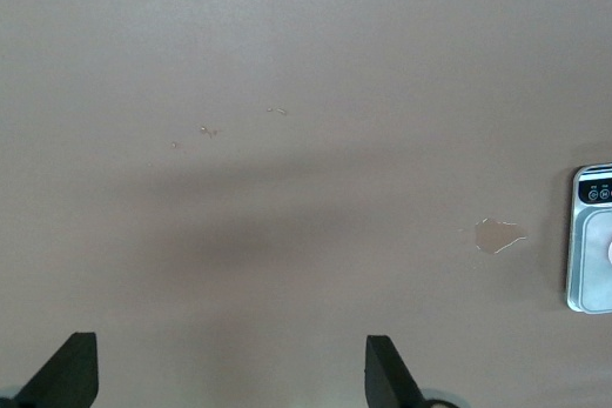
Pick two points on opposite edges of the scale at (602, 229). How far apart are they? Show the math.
Physical size ~ 19.7 cm
Edges: (600, 165), (600, 312)
Apparent size = 312 - 165 = 147 px
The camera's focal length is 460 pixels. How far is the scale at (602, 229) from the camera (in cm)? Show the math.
Depth = focal length * physical size / apparent size = 460 * 19.7 / 147 = 61.6 cm
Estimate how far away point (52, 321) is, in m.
0.607
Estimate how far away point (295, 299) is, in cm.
61.1
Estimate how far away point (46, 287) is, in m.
0.596
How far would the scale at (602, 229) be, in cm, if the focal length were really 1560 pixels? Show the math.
Depth = focal length * physical size / apparent size = 1560 * 19.7 / 147 = 209.1 cm
